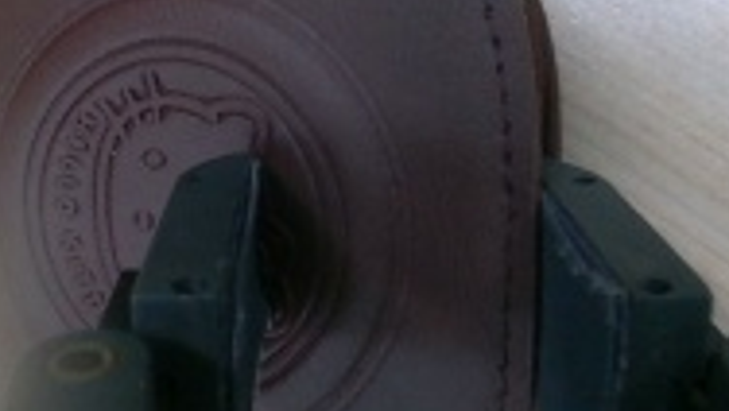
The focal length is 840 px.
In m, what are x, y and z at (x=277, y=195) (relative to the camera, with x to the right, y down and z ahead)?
(-0.009, -0.001, 0.087)

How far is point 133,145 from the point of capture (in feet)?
0.29

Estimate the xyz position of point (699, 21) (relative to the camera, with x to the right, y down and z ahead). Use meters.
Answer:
(0.043, -0.024, 0.111)

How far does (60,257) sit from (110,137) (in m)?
0.02

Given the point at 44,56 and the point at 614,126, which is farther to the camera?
the point at 614,126

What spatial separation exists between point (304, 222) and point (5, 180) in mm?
35

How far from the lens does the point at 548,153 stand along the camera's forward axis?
119 mm

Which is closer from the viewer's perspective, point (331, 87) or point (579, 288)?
point (579, 288)

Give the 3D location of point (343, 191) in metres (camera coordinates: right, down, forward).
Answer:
(-0.003, -0.002, 0.096)

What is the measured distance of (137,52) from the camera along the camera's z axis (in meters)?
0.09

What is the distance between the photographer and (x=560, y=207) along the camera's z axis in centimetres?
8.5

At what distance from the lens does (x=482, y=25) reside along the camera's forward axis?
0.08 meters

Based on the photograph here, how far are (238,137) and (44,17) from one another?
2.4 cm

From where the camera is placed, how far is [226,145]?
87 millimetres

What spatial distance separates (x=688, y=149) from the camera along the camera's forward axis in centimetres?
11.4

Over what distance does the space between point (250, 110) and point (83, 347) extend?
0.095ft

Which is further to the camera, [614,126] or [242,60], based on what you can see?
[614,126]

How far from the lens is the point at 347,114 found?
0.10 meters

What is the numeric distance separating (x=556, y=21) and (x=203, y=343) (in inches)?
2.77

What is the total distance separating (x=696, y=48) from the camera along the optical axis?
11.1 cm
